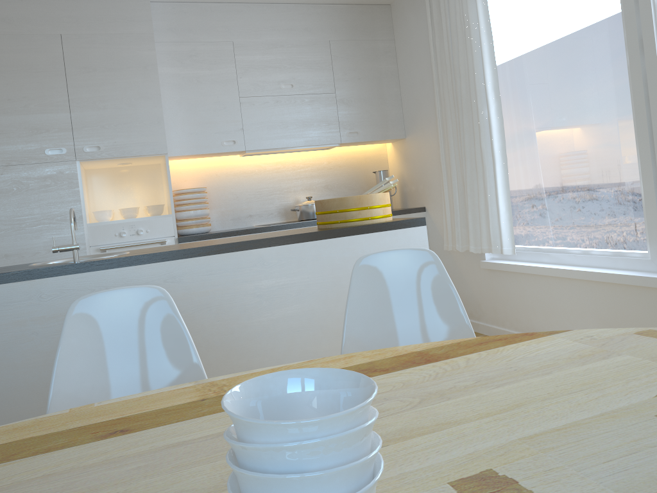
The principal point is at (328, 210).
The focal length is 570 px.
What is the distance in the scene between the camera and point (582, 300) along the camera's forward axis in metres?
3.18

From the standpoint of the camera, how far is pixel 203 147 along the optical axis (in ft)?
14.1

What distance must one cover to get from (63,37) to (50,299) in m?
2.37

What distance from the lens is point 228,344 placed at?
2.33 m

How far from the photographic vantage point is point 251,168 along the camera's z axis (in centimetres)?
481

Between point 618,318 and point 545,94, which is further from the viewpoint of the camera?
point 545,94

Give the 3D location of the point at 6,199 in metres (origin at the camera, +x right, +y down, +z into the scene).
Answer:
(-2.08, -0.07, 3.66)

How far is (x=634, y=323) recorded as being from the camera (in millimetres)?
2864

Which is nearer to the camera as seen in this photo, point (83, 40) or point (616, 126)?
point (616, 126)

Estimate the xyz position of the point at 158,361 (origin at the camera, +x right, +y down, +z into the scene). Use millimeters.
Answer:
(-461, 407, 1536)

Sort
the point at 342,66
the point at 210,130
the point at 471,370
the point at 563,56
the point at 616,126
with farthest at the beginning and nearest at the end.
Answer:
the point at 342,66
the point at 210,130
the point at 563,56
the point at 616,126
the point at 471,370

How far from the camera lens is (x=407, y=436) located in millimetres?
794

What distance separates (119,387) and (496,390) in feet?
3.33

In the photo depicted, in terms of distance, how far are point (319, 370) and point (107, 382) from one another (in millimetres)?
1071

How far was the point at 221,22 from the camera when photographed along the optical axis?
4.37 metres

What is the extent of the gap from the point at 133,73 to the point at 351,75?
1.75m

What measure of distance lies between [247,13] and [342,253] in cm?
269

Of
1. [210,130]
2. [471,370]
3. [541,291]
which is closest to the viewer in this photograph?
[471,370]

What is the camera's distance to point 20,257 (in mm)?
3680

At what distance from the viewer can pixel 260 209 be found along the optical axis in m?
4.83

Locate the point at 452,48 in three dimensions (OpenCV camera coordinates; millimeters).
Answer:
(858, -1121, 3926)

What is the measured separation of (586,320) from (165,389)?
2693 mm

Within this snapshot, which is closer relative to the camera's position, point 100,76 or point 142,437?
point 142,437
